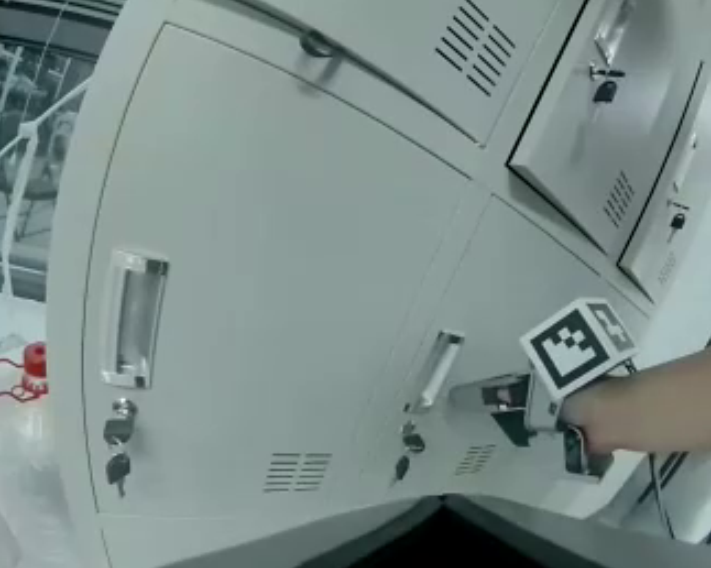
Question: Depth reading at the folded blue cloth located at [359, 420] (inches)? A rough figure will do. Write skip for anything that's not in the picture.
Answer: skip

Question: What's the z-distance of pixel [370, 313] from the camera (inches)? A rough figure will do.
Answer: 12

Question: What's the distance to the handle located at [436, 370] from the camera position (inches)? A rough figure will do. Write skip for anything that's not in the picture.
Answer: 14

